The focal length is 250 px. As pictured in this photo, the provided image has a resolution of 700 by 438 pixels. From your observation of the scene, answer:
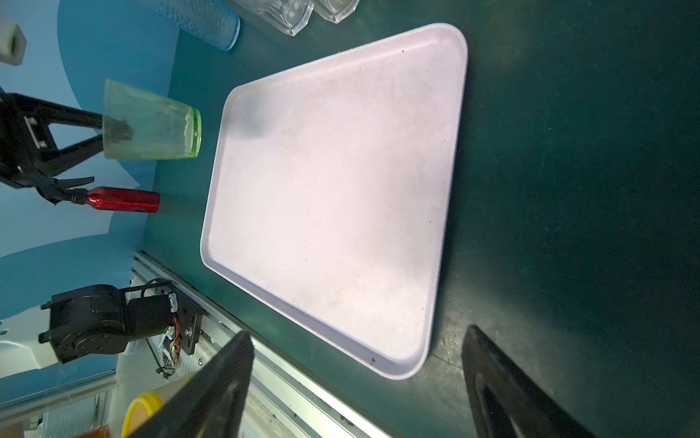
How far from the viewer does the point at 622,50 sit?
144 millimetres

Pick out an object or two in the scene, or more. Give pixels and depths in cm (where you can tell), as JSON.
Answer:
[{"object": "short green glass", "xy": [151, 125]}, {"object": "red canister", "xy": [125, 198], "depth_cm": 53.9}, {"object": "lilac-pink tray", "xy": [333, 190], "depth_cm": 26.0}]

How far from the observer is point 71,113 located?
0.23 meters

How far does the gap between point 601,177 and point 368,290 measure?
0.579 ft

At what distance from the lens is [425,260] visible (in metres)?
0.20

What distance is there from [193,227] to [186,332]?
6.60 inches

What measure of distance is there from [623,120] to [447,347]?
0.17 meters

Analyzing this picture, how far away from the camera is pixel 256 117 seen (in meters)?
0.37

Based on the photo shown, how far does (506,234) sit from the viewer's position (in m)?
0.17

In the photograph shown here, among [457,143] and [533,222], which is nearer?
[533,222]

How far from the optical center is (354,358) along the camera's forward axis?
210mm

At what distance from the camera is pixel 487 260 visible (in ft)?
0.57

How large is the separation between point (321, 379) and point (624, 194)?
273mm

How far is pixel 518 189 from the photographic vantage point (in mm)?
167

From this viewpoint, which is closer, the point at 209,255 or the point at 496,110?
the point at 496,110

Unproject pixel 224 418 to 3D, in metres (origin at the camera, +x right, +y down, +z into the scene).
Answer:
(-0.039, 0.062, 0.075)

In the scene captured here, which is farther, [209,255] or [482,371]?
[209,255]

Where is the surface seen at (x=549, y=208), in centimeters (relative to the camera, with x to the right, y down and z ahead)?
(12.5, 0.5, 15.6)
